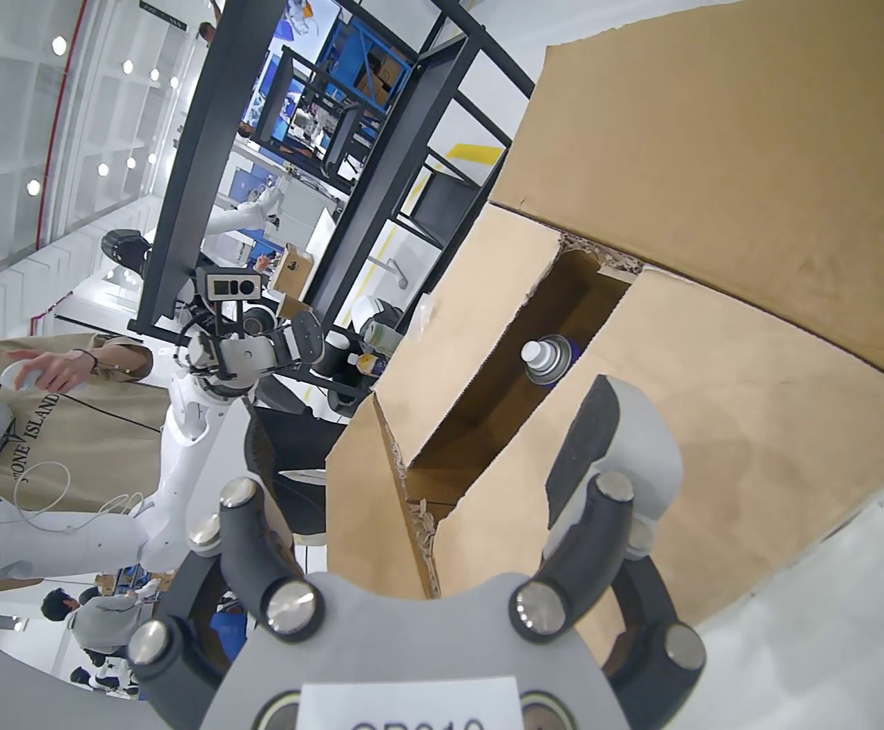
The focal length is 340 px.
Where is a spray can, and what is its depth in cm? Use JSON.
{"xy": [545, 357], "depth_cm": 26.1}
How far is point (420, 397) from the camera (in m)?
0.309
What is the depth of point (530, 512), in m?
0.178
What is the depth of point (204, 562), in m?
0.071
